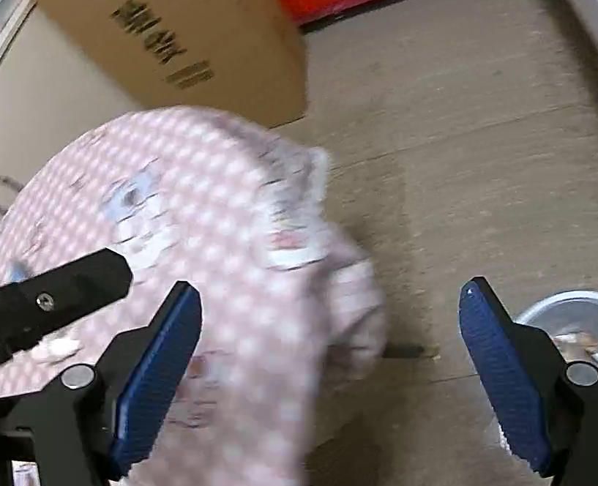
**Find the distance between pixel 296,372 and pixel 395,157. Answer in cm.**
About 94.6 cm.

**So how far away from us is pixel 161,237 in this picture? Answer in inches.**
About 15.4 in.

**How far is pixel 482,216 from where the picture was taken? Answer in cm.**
About 97.9 cm.

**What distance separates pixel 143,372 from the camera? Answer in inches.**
About 3.2 in.

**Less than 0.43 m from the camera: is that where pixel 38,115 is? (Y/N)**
N.

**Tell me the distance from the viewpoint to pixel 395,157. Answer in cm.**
About 114.5 cm.

